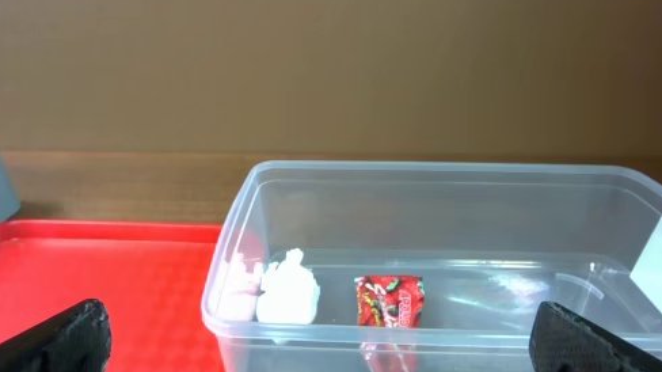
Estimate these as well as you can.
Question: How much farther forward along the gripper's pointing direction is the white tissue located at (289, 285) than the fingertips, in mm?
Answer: about 190 mm

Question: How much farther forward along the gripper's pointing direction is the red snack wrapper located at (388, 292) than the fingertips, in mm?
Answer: about 207 mm

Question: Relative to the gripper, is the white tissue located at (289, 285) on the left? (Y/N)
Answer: Y

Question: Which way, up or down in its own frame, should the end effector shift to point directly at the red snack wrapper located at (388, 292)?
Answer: down

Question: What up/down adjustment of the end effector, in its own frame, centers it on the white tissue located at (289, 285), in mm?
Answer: 152 mm down

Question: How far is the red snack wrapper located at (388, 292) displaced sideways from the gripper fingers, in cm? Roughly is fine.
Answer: 5 cm to the right

